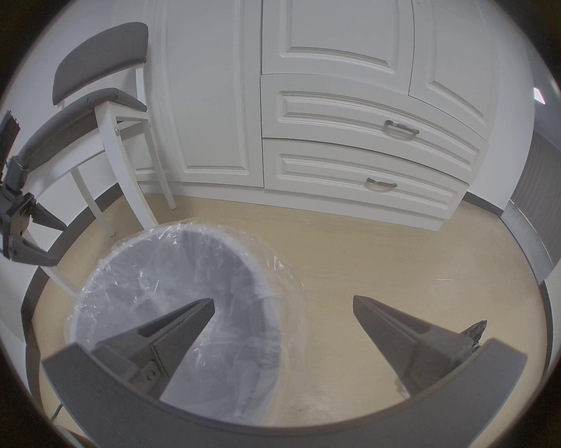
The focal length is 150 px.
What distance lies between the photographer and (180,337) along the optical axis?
53 millimetres

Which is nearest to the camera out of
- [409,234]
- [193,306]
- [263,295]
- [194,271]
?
[193,306]

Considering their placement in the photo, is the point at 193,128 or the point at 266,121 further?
the point at 193,128

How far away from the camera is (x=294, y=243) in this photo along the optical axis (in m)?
0.467

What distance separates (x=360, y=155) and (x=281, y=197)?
312mm

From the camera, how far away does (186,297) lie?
17.6 centimetres

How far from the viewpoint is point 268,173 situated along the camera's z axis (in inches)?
19.81

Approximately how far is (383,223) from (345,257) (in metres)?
0.270

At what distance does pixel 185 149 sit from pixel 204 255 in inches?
21.09

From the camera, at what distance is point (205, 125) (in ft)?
1.367

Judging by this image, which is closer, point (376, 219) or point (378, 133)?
point (378, 133)

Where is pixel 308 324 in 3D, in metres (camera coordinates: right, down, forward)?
(0.060, 0.219, 0.291)

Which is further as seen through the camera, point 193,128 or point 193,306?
point 193,128

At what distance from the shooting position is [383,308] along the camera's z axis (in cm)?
6.4

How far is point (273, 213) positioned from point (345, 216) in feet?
0.936

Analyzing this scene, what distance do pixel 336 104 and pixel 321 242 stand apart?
1.318 ft

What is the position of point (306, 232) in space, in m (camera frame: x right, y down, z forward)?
(0.085, 0.025, 0.505)

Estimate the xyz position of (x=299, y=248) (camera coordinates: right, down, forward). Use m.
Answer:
(0.057, 0.072, 0.452)

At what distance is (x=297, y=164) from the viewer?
18.25 inches

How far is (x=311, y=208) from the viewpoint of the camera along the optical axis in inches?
22.77

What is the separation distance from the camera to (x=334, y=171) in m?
0.452

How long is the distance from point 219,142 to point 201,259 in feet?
1.464

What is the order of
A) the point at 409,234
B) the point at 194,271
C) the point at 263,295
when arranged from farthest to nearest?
the point at 409,234 > the point at 194,271 > the point at 263,295
